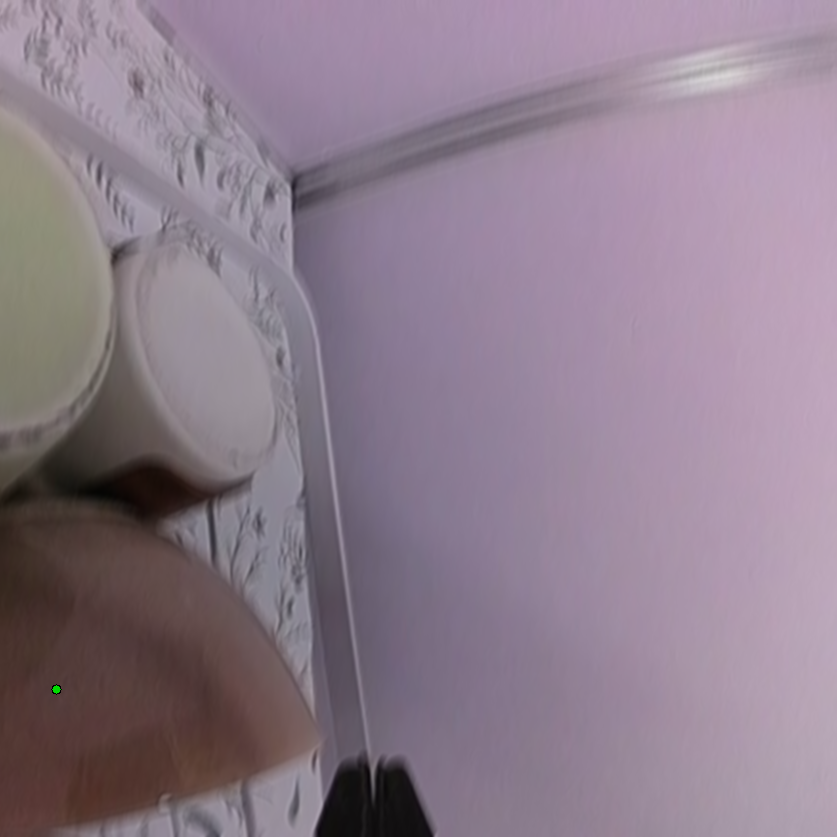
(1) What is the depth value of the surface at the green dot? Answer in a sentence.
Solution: The surface at the green dot appears at a camera distance of 9.6 cm.
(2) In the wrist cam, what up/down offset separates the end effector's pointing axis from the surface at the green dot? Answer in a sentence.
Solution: Looking through the wrist camera, the vertical separation between the gripper's forward line and the surface at the green dot is 1.0 cm up.
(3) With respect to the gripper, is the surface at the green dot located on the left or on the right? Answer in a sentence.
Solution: From the hand's current position, the surface at the green dot is to the left.
